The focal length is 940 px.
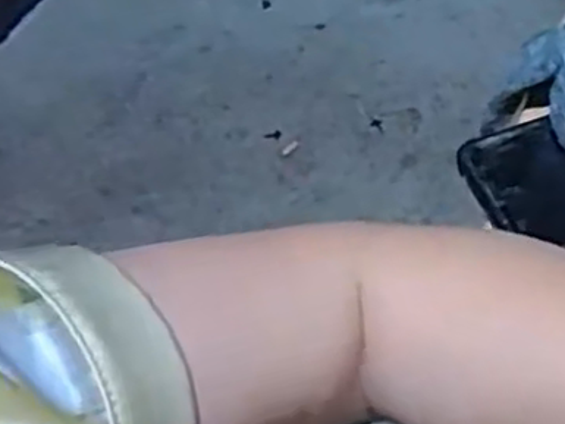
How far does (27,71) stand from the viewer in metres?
1.989

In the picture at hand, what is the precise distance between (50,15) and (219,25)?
373mm

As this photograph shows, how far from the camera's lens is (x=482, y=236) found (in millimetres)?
332

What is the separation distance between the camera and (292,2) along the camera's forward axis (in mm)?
1984

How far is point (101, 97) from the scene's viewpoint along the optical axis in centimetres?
193.7

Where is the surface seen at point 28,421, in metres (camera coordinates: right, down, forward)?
(-0.058, 0.049, 0.228)

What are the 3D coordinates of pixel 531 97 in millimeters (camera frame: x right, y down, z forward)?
(122, -56, 448)

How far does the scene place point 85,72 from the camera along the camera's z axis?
1.954 metres

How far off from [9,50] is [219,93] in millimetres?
467

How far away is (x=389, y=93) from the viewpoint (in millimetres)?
1744

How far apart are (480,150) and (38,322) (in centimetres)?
23.2

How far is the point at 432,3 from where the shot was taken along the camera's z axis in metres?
1.873

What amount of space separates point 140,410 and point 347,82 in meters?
1.508

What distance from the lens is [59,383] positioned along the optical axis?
254mm

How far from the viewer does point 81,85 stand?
77.06 inches

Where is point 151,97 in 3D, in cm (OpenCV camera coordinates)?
(-25.4, -22.7, 189.6)
